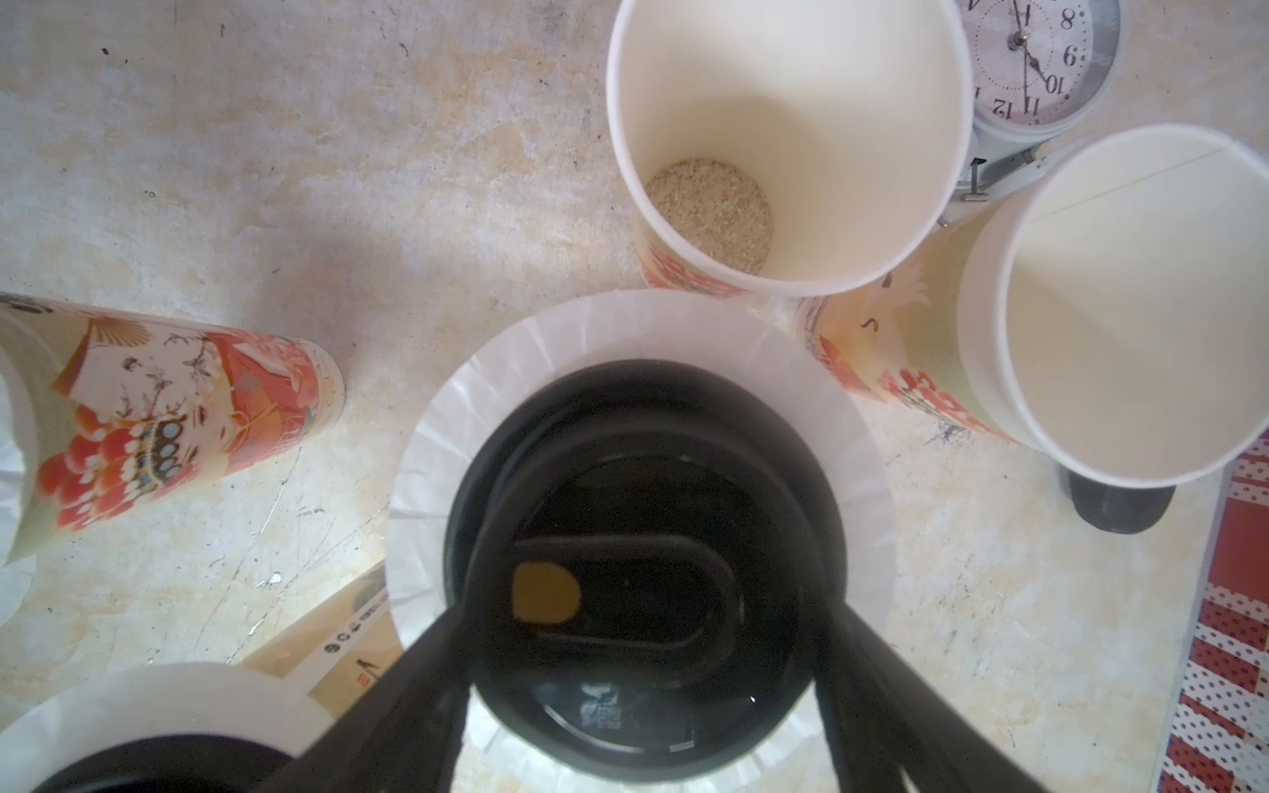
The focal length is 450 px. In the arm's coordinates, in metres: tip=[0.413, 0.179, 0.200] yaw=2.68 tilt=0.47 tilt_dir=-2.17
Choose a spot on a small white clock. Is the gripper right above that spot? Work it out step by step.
Small white clock: pixel (1029, 61)
Going straight down, the gripper lands at: (641, 643)
Gap right in the picture ≈ 0.215 m
Gap up in the picture ≈ 0.216 m
Picture right, in the arm's axes = (cos(yaw), sin(yaw)) = (cos(2.68), sin(2.68)) = (-0.895, 0.445)
Picture up, in the arm's axes = (-sin(yaw), cos(yaw)) = (-0.445, -0.895)
Move = gap right × picture right + gap up × picture up = 0.215 × (-0.895, 0.445) + 0.216 × (-0.445, -0.895) = (-0.289, -0.098) m
Target = tip + move = (0.413, 0.179) + (-0.289, -0.098) = (0.124, 0.081) m
Distance to move = √((-0.289)² + (-0.098)²) = 0.305 m
Lined up (within 0.02 m)? 0.305 ≥ 0.02, so no
